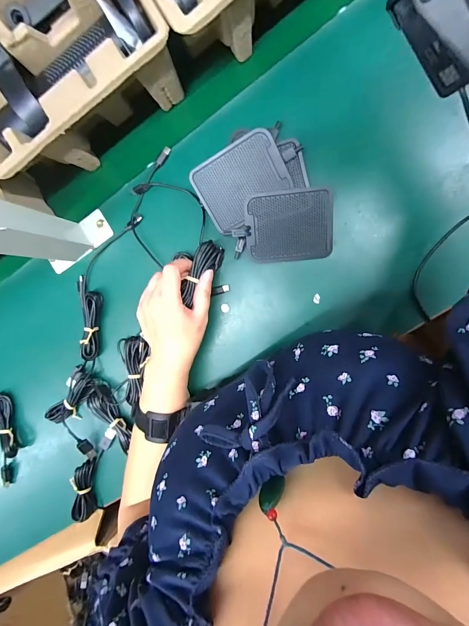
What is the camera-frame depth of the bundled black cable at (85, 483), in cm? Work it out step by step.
Edges: (96, 452), (76, 522)
Actual span parallel to the image plane ≈ 10.2 cm
Apparent span = √((96 - 76)² + (522 - 452)²) = 73 px
Focal length ≈ 310 px
Depth = focal length × actual span / apparent span = 310 × 10.2 / 73 = 43.3 cm
